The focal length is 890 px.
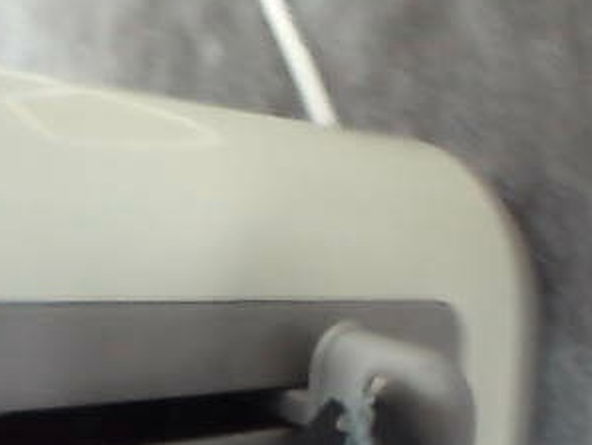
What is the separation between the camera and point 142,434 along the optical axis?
136mm

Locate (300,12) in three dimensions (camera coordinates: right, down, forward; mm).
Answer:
(2, -69, 295)

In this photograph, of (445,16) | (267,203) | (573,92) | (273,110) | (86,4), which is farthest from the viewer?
(86,4)

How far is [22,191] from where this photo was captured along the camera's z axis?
0.410ft

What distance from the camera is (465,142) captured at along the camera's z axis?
23.8 centimetres

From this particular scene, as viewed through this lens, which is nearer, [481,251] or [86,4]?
[481,251]

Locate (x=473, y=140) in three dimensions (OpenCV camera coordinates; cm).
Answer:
(4.7, -2.2, 23.6)

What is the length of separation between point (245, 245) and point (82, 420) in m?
0.04

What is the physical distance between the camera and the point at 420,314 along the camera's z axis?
0.17 meters

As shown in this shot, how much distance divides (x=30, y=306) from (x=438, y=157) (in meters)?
0.11

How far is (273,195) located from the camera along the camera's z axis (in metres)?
0.15

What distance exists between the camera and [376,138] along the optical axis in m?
0.20

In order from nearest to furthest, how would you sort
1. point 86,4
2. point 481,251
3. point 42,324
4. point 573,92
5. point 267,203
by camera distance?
1. point 42,324
2. point 267,203
3. point 481,251
4. point 573,92
5. point 86,4

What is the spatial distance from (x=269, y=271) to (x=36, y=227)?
38 millimetres

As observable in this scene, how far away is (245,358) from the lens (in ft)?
0.46

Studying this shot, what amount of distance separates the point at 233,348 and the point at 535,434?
4.23 inches

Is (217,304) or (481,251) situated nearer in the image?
(217,304)

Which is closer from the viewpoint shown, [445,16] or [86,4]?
[445,16]

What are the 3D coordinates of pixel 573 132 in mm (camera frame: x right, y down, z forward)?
(67, -22, 213)

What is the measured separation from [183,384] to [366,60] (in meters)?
0.16

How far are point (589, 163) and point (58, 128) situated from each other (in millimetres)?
128

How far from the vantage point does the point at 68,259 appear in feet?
0.41

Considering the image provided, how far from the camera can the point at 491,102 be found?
232mm
